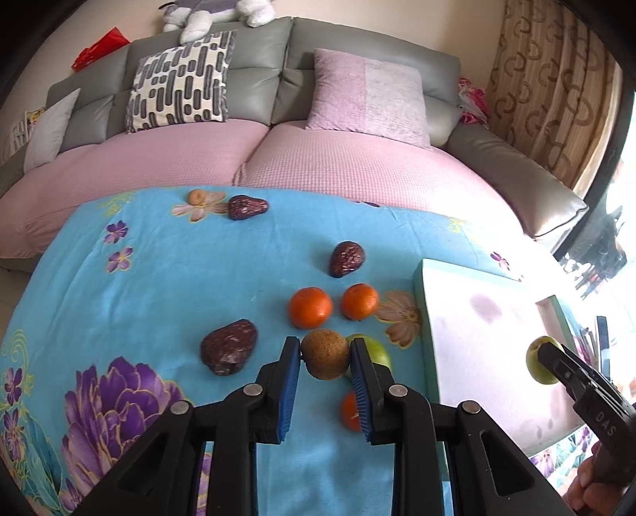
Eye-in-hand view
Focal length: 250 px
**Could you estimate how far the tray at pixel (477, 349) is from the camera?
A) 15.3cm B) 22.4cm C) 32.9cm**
B) 22.4cm

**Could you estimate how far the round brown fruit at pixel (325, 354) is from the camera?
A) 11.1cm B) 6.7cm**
A) 11.1cm

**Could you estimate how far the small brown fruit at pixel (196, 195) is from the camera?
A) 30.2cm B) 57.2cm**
A) 30.2cm

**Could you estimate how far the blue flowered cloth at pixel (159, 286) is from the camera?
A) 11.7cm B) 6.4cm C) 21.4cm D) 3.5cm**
C) 21.4cm

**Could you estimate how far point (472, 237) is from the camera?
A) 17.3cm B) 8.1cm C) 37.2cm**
C) 37.2cm

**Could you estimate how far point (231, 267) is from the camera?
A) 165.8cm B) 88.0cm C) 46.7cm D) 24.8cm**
D) 24.8cm

